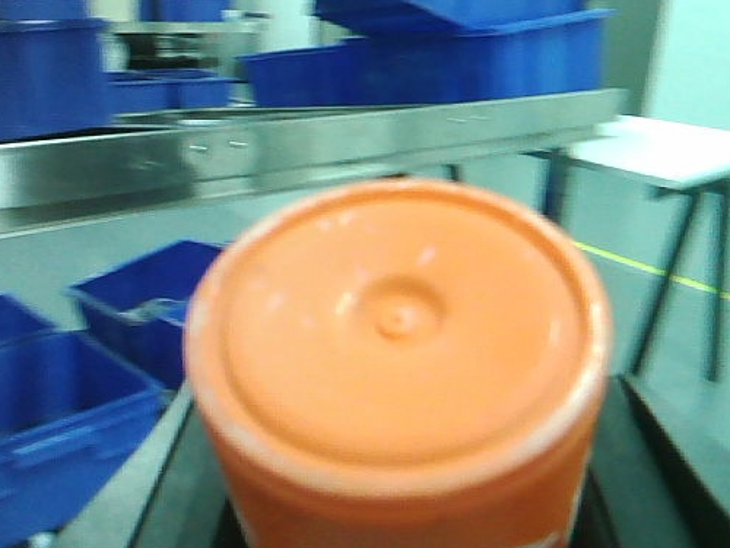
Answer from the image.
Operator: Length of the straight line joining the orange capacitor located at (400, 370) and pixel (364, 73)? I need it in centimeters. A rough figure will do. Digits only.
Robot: 125
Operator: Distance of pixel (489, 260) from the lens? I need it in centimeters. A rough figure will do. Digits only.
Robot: 8
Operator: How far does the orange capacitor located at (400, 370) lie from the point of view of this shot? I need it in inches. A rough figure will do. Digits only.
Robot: 3
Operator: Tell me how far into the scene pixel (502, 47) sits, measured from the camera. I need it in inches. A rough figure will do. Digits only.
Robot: 42
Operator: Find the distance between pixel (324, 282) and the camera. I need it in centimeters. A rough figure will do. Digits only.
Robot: 8
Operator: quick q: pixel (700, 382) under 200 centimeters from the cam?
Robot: No.
